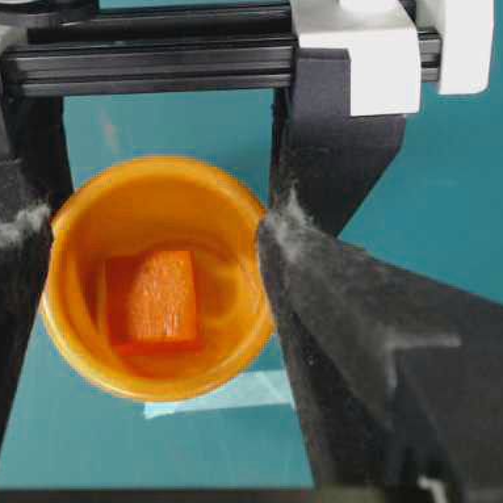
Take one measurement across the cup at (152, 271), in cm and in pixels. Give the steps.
Physical size ~ 4.6 cm
Endpoints: (142, 157), (165, 401)
Apparent size = sqrt((165 - 142)**2 + (401 - 157)**2) = 245 px
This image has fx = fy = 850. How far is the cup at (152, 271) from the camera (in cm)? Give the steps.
Depth = focal length * physical size / apparent size = 850 * 4.6 / 245 = 16.0 cm
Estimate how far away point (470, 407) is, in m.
0.079
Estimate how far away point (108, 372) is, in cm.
16.0
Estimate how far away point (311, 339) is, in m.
0.130
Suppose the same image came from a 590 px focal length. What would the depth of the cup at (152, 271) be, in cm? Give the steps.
Depth = focal length * physical size / apparent size = 590 * 4.6 / 245 = 11.1 cm
